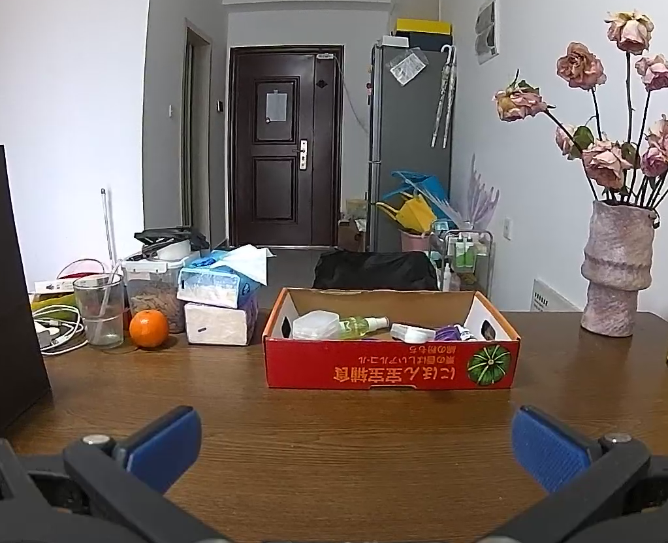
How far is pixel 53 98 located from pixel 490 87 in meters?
2.690

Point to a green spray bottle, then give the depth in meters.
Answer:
[361,323], 0.785 meters

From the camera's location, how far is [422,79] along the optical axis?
315.0 centimetres

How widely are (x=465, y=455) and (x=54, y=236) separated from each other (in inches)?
125.14

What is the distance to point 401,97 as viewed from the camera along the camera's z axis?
3186 millimetres

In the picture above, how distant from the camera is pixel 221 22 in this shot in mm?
4408

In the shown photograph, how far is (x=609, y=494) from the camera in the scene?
0.068m

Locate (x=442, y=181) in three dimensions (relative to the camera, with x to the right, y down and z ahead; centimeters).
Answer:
(75.5, -63.1, 333.3)

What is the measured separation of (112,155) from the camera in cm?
279.7

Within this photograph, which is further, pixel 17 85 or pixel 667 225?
pixel 17 85

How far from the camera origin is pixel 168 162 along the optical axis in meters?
3.351

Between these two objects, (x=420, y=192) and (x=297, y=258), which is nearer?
(x=420, y=192)

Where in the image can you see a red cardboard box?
(392, 369)

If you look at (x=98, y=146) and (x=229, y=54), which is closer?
(x=98, y=146)

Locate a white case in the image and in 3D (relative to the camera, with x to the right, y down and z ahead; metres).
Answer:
(315, 323), at (-0.024, 0.067, 0.623)

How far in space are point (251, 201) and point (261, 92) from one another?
116.1 centimetres

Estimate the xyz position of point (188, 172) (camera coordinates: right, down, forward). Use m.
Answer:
(-1.246, -0.851, 3.996)

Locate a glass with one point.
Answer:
[100,309]

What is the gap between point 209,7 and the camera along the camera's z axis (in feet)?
13.050

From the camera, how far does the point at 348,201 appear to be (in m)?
5.056

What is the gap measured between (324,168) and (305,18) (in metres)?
1.625
